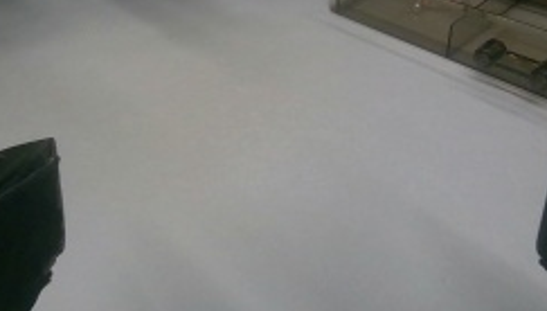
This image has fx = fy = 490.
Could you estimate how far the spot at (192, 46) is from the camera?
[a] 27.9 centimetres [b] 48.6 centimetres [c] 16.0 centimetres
[a] 27.9 centimetres
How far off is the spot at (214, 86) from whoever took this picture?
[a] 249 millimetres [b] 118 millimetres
[a] 249 millimetres
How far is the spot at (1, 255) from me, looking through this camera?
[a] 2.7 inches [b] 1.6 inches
[a] 2.7 inches
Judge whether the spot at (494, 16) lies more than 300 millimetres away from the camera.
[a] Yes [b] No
[b] No
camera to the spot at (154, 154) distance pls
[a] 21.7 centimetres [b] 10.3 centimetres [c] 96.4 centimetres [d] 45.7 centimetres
[a] 21.7 centimetres
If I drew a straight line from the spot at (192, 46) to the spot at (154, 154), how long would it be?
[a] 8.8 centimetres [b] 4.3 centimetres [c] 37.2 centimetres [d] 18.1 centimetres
[a] 8.8 centimetres
